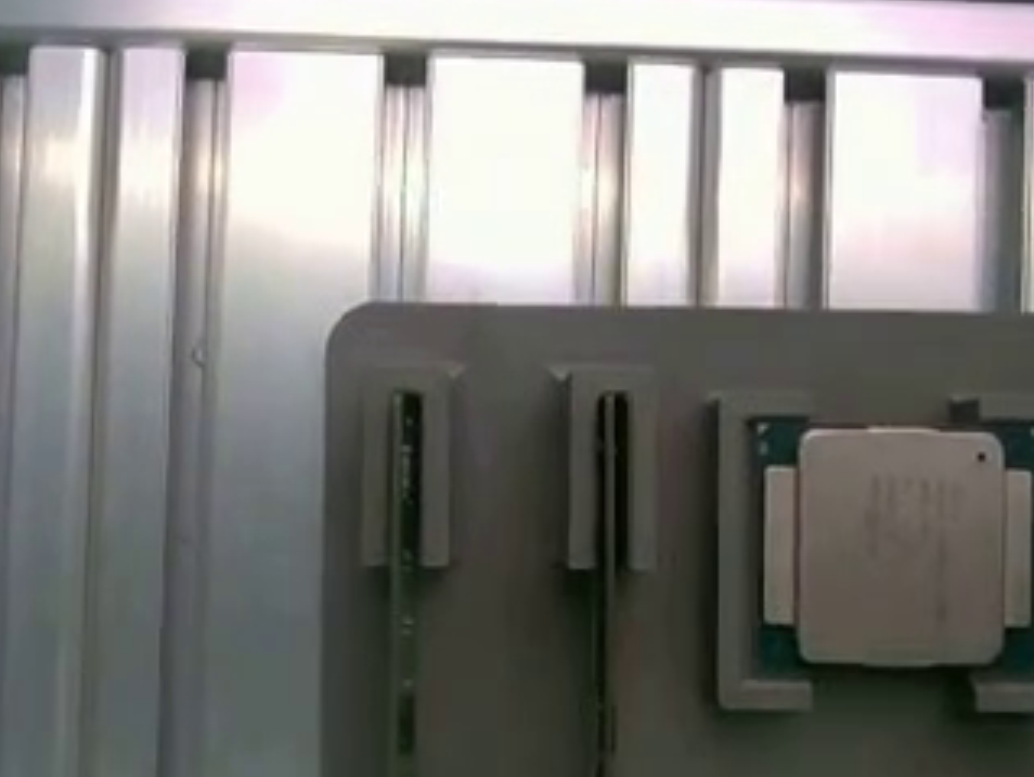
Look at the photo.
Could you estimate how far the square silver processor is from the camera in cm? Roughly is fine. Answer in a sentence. The camera sees the square silver processor at a depth of 23 cm.
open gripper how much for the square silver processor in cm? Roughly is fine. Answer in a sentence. Width-wise, the square silver processor comes in at 4 cm.
